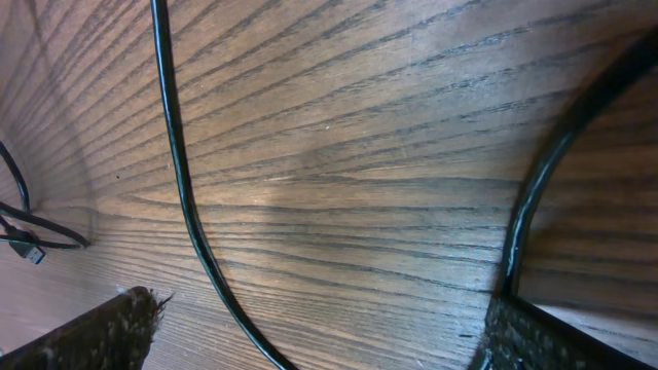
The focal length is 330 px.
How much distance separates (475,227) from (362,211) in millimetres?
36

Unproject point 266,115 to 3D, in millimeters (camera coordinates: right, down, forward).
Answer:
(-21, -25, 121)

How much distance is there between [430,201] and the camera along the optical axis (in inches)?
3.99

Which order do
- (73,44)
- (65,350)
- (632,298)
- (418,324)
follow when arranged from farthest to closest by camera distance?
(73,44) → (418,324) → (632,298) → (65,350)

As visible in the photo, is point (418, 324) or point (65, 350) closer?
point (65, 350)

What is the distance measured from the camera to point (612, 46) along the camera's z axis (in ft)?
0.23

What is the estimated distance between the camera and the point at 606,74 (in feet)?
0.23

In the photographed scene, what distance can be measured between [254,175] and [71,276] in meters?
0.27

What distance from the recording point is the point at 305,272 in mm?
140

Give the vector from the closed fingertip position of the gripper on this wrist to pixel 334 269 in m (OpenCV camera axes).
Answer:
(0.004, -0.001, 0.037)

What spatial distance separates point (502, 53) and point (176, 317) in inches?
9.09

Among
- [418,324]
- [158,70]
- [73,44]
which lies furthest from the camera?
[73,44]

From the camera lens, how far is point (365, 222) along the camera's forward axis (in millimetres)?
116

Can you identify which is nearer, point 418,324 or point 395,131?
point 395,131

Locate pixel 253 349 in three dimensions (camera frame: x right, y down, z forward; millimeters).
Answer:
(-40, 93, 184)

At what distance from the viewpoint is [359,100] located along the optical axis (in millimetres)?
101

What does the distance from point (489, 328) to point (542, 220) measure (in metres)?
0.03

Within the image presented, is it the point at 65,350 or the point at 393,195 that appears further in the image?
the point at 393,195

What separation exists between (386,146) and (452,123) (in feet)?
0.07

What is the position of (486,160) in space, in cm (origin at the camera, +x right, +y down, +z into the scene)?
(4.3, -0.6, 8.9)

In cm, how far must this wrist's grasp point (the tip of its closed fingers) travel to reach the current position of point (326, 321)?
5.6

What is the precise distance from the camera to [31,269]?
357 mm

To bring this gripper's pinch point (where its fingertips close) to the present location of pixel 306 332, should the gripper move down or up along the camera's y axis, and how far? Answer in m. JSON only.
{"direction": "down", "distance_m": 0.035}

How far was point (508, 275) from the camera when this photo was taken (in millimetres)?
96

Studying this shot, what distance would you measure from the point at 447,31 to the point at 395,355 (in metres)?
0.12

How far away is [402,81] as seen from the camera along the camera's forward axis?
93 millimetres

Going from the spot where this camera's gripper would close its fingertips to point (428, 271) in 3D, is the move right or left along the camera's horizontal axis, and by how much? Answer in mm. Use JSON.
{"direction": "right", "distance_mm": 34}
